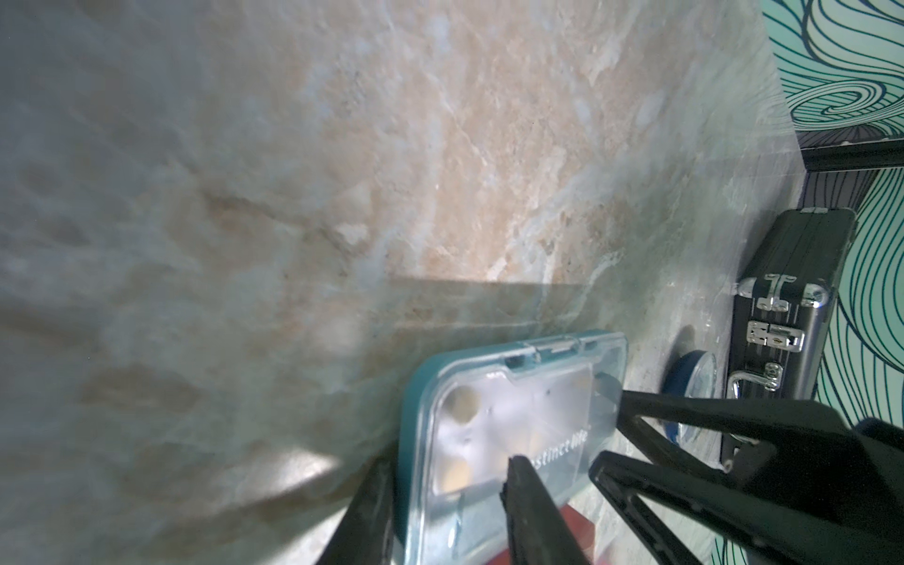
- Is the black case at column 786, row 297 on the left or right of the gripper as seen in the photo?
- right
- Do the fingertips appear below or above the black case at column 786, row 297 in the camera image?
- below
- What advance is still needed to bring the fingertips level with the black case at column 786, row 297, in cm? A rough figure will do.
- ~21 cm
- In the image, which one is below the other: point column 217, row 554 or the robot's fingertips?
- point column 217, row 554
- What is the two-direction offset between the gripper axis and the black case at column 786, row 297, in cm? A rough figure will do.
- right by 33 cm and down by 6 cm
